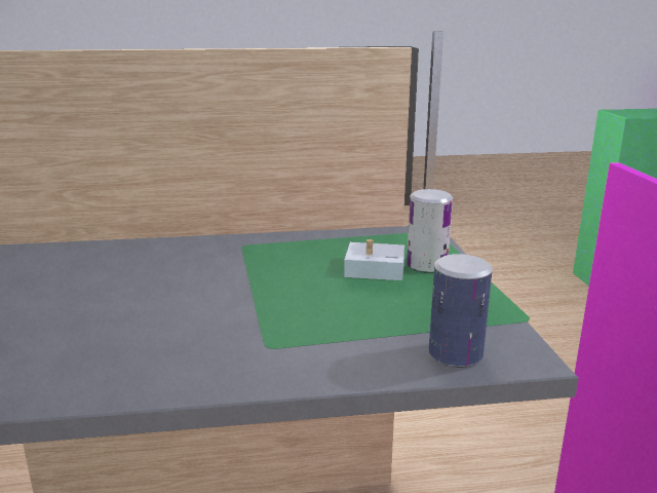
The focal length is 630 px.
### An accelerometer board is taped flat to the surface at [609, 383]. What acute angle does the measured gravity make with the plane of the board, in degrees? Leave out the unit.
0

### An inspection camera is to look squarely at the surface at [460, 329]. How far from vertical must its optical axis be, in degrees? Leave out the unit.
90

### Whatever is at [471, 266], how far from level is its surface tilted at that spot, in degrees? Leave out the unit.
0

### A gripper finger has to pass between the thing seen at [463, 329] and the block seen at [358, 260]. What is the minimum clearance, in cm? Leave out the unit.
18.9

